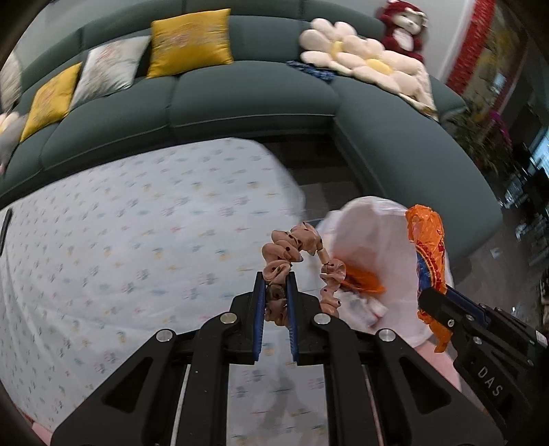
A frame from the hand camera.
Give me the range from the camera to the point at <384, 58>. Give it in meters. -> 0.912 meters, roughly.
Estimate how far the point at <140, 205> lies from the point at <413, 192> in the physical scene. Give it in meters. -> That's roughly 0.680 meters.
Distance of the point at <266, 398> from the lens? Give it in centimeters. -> Depth: 18.9 centimeters.
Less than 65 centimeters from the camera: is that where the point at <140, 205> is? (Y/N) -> Y.
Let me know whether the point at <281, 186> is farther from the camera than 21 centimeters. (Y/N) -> Y.
